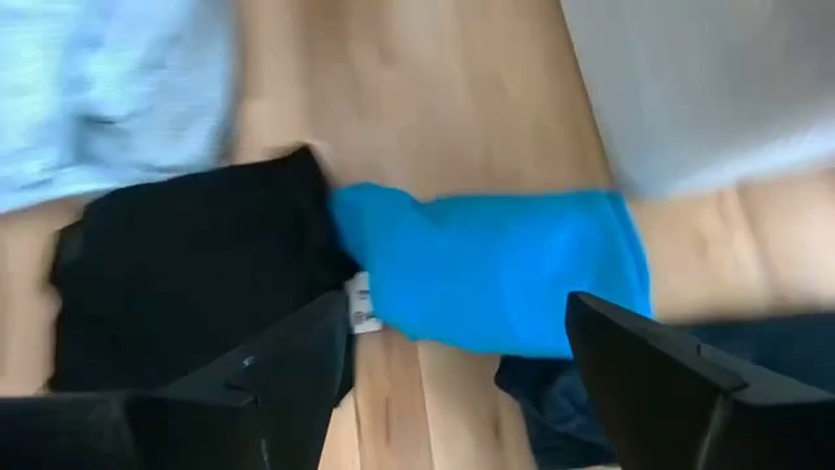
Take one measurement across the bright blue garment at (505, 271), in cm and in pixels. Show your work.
Physical size ≈ 14.6 cm
Endpoints: (364, 268), (647, 276)
Size in the image = sqrt((647 - 364)^2 + (276 - 268)^2) = 283 px
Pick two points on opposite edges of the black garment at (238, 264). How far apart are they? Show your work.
Physical size ≈ 16.8 cm
Endpoints: (62, 306), (337, 242)
Size in the image = sqrt((337 - 62)^2 + (306 - 242)^2) = 282 px
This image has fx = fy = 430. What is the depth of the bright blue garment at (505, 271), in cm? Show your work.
Distance = focal length * physical size / size in the image = 430 * 14.6 / 283 = 22.2 cm
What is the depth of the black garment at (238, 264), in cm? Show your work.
Distance = focal length * physical size / size in the image = 430 * 16.8 / 282 = 25.6 cm
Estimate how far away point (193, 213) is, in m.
0.26
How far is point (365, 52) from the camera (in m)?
0.31
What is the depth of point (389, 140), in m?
0.29
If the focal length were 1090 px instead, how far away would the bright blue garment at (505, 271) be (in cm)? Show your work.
Distance = focal length * physical size / size in the image = 1090 * 14.6 / 283 = 56.2 cm
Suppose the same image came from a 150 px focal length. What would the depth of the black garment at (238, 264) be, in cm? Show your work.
Distance = focal length * physical size / size in the image = 150 * 16.8 / 282 = 8.9 cm
